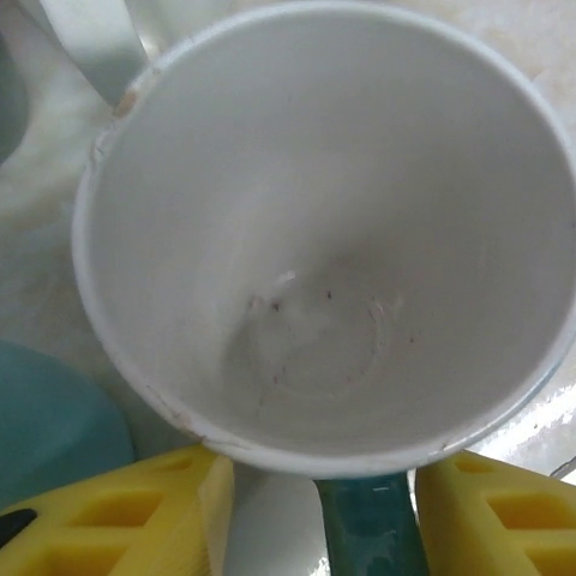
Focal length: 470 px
1. Do we move right or left to line up with the thick handle near <95, 30>?
Left, that's it.
2. I need the approach-axis distance from the fingertips to the thick handle near <95, 30>. (Unit: cm)
I'd say 3.6 cm.
3. Distance from the jaw tips to the mug near <335, 246> along the approach axis in cm?
I'd say 7.1 cm.
4. How much left-right adjustment before the fingers are lined up with the mug near <335, 246> in cm?
About 0.3 cm to the right.
5. Report the thick handle near <95, 30>'s offset above or below the gripper's aim line in the gripper's own frame. (Unit: cm)
Just 7.8 cm up.
6. I'd like to know the vertical offset, gripper frame, from my fingers' line to the mug near <335, 246>. (Unit: cm)
1.9 cm up in the wrist view.
